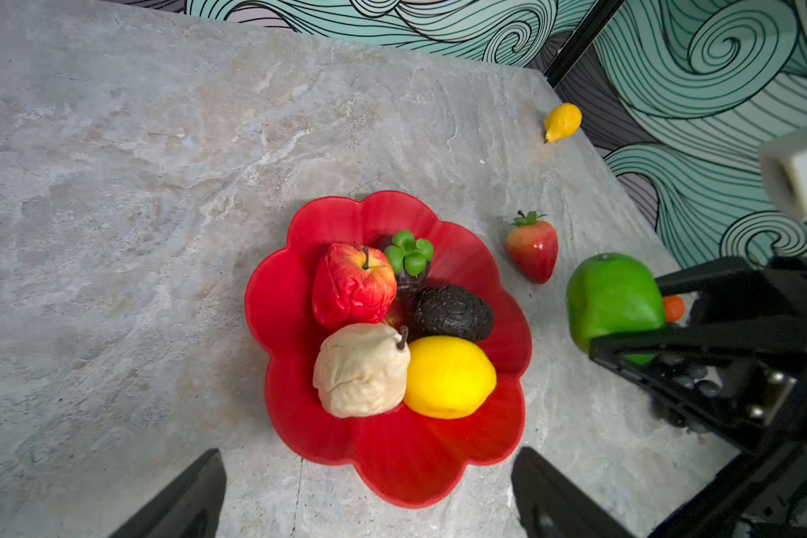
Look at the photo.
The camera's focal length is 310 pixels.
Operator: if the small yellow lemon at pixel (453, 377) stays where it is, does the gripper have to go left to line up with it?
Robot: no
Operator: Is the gap between the gripper fingertips and the avocado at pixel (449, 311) larger than 0.12 m, measured in a straight line?
Robot: yes
Operator: Is the gripper to the left or right of the green fruit at pixel (615, 299) in the image?
Robot: left
Operator: compared to the green fruit at pixel (615, 299), is the avocado farther from or closer to the camera?
Robot: farther
Operator: Do the jaws appear to the left of the red flower-shaped fruit bowl at pixel (409, 452)?
Robot: yes
Operator: Judging by the image, which way, down or up, should the red flower-shaped fruit bowl at pixel (409, 452) go to reach the green fruit at pixel (615, 299)?
Robot: up
